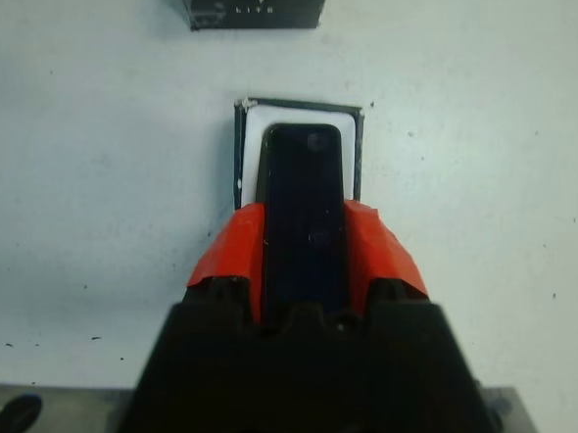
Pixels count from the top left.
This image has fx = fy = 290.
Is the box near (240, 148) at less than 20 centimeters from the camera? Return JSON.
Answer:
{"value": true}
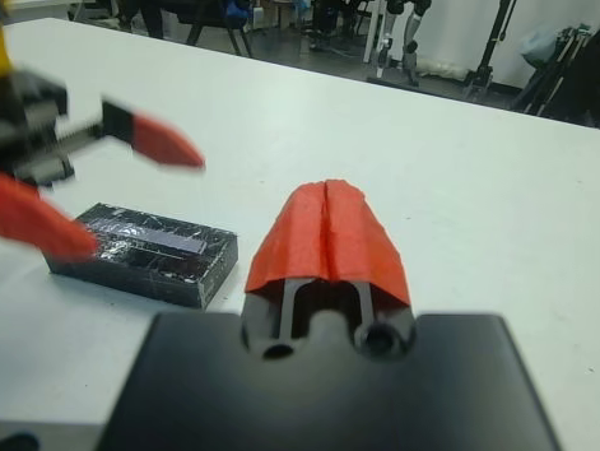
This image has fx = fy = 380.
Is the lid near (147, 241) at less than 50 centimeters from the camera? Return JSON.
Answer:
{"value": true}
